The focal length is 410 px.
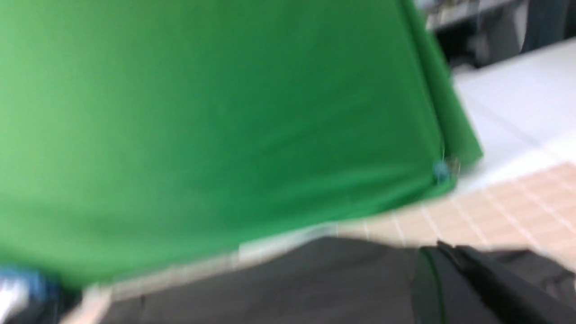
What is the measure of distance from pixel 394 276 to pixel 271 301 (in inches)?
6.96

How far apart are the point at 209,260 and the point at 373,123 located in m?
0.394

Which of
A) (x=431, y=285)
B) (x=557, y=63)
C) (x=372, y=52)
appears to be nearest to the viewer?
(x=431, y=285)

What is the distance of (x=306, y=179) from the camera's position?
69.7 centimetres

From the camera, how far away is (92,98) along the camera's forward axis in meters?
0.691

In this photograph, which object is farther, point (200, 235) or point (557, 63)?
point (557, 63)

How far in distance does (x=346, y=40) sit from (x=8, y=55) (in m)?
0.559

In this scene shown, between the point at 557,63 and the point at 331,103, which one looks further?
the point at 557,63

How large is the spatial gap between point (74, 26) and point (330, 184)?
0.485 m

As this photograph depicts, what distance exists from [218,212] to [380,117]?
329 mm

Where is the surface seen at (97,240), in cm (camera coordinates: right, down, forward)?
(-38.1, 13.6, 78.6)

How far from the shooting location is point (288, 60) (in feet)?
2.071

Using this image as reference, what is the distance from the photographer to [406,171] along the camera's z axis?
67.7 cm

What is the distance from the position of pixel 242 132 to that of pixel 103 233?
1.141 ft

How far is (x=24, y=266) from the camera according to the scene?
80.2 cm

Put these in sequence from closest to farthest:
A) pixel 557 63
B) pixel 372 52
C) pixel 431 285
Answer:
pixel 431 285 → pixel 372 52 → pixel 557 63

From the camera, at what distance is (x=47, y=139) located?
2.376ft

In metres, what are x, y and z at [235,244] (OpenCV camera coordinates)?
(-0.114, 0.140, 0.759)

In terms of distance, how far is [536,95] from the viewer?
3.141ft

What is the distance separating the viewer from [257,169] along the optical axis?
0.698 meters

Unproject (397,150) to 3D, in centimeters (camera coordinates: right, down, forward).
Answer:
(16.6, -3.1, 67.0)

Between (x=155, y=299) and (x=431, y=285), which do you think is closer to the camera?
(x=431, y=285)

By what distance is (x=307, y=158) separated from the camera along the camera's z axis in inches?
26.92
